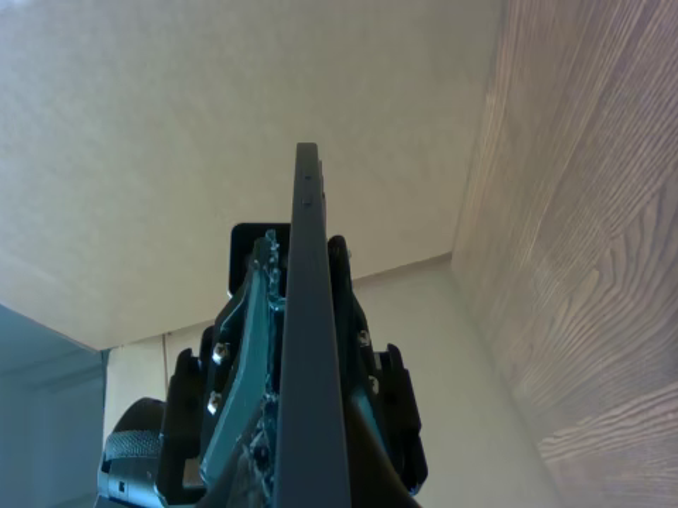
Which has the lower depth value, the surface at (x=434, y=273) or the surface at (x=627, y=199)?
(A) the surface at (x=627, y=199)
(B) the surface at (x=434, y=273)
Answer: A
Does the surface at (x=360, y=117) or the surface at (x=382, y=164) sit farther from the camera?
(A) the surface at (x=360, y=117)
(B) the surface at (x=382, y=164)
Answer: B
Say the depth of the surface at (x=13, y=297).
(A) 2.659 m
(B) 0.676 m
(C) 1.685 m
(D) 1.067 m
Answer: B
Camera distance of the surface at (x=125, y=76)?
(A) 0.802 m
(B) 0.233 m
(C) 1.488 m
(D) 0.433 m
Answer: D
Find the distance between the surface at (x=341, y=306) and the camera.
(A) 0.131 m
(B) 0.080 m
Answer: A
